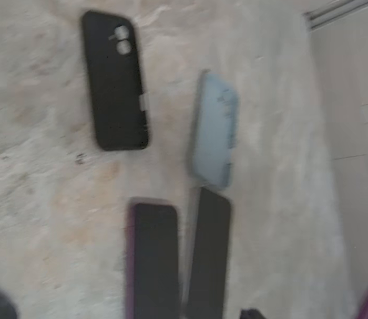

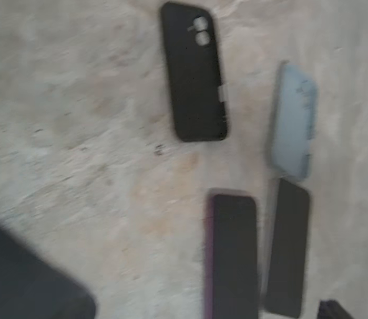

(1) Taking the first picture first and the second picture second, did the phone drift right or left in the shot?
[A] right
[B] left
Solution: A
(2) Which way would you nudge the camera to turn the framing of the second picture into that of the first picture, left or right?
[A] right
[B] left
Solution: A
